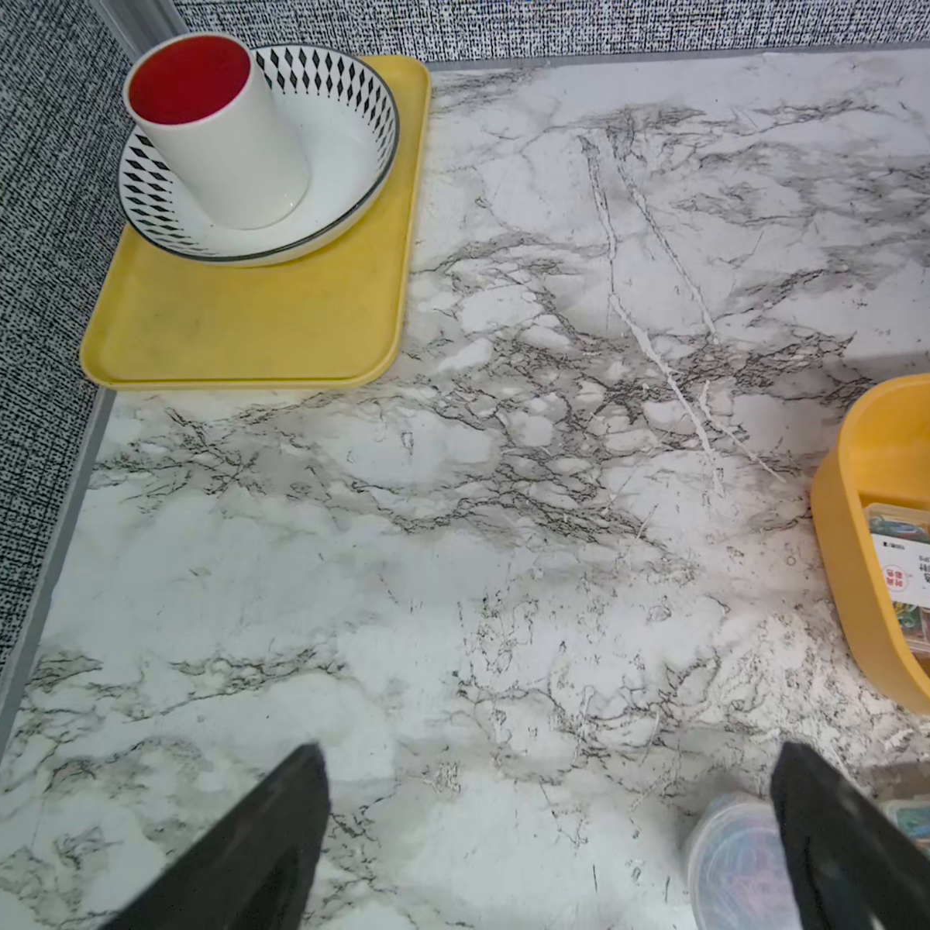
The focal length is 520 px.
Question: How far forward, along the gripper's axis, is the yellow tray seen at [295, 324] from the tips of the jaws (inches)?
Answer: 11.9 in

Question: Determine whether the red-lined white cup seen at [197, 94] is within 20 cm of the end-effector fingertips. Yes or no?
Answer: No

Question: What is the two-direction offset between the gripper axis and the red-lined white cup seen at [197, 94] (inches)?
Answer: Left 8.8 in / up 5.6 in

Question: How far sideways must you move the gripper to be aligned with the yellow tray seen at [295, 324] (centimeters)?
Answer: Left 17.1 cm

